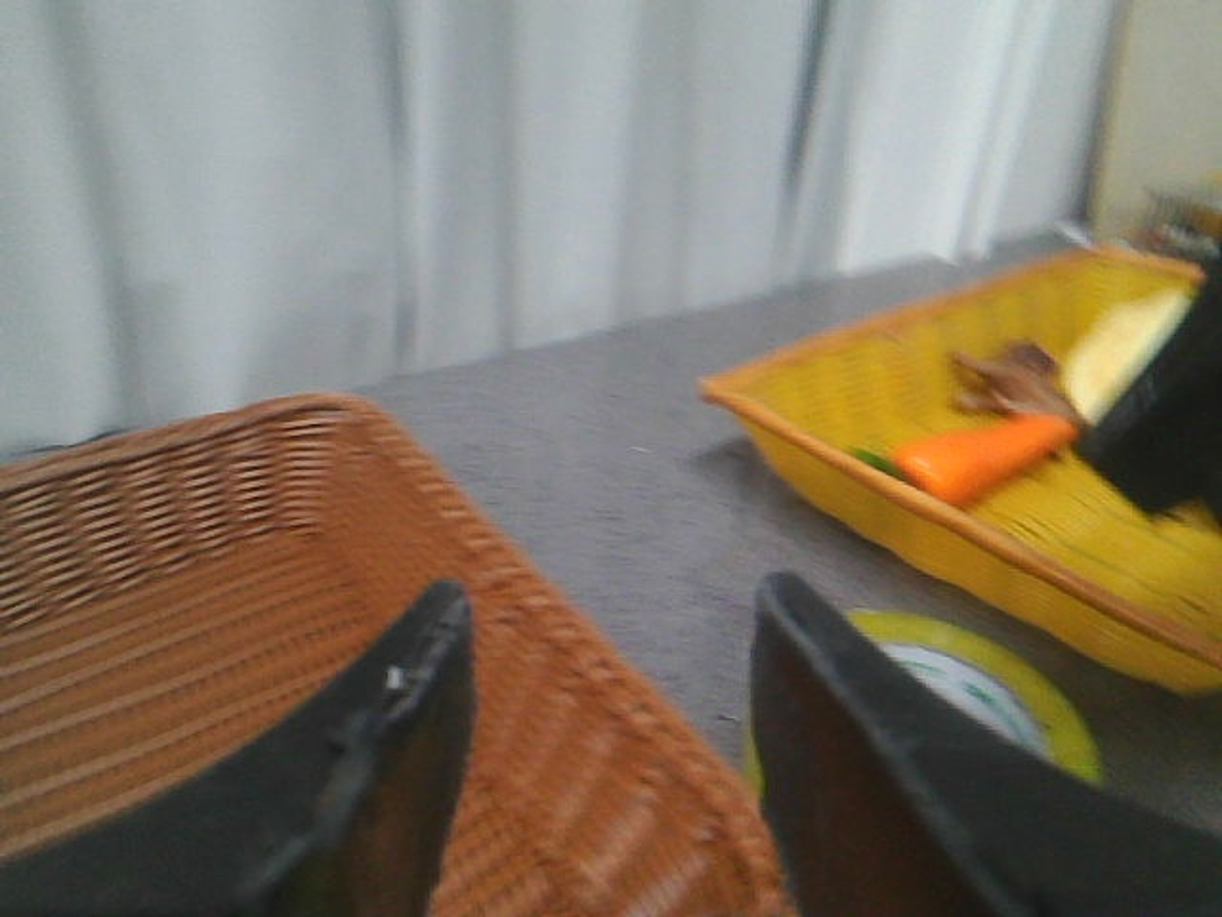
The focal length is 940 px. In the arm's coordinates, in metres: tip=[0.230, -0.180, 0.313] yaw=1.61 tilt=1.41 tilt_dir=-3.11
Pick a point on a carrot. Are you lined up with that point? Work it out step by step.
Carrot: pixel (957, 467)
Where the gripper would land if lowered straight down: below the image
Error right in the image ≈ 0.192 m
Error up in the image ≈ 0.320 m
Image right, in the arm's axes = (cos(yaw), sin(yaw)) = (cos(1.61), sin(1.61)) = (-0.039, 0.999)
Image up, in the arm's axes = (-sin(yaw), cos(yaw)) = (-0.999, -0.039)
Move = error right * image right + error up * image up = 0.192 * (-0.039, 0.999) + 0.320 * (-0.999, -0.039) = (-0.327, 0.179) m
Goal = tip + move = (0.230, -0.180) + (-0.327, 0.179) = (-0.097, -0.001) m
Distance to move = sqrt((-0.327)^2 + 0.179^2) = 0.373 m
Lined up (within 0.02 m)? 0.373 >= 0.02, so no
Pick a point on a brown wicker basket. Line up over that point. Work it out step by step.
Brown wicker basket: pixel (197, 568)
Where the gripper would land if lowered straight down: below the image
Error right in the image ≈ -0.170 m
Error up in the image ≈ 0.257 m
Image right, in the arm's axes = (cos(yaw), sin(yaw)) = (cos(1.61), sin(1.61)) = (-0.039, 0.999)
Image up, in the arm's axes = (-sin(yaw), cos(yaw)) = (-0.999, -0.039)
Move = error right * image right + error up * image up = -0.170 * (-0.039, 0.999) + 0.257 * (-0.999, -0.039) = (-0.250, -0.180) m
Goal = tip + move = (0.230, -0.180) + (-0.250, -0.180) = (-0.020, -0.360) m
Distance to move = sqrt((-0.250)^2 + (-0.180)^2) = 0.308 m
Already lined up (within 0.02 m)? 0.308 >= 0.02, so no
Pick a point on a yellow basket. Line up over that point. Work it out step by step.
Yellow basket: pixel (1054, 568)
Where the gripper would land if lowered straight down: below the image
Error right in the image ≈ 0.187 m
Error up in the image ≈ 0.209 m
Image right, in the arm's axes = (cos(yaw), sin(yaw)) = (cos(1.61), sin(1.61)) = (-0.039, 0.999)
Image up, in the arm's axes = (-sin(yaw), cos(yaw)) = (-0.999, -0.039)
Move = error right * image right + error up * image up = 0.187 * (-0.039, 0.999) + 0.209 * (-0.999, -0.039) = (-0.216, 0.179) m
Goal = tip + move = (0.230, -0.180) + (-0.216, 0.179) = (0.014, -0.001) m
Distance to move = sqrt((-0.216)^2 + 0.179^2) = 0.281 m
Already lined up (within 0.02 m)? 0.281 >= 0.02, so no
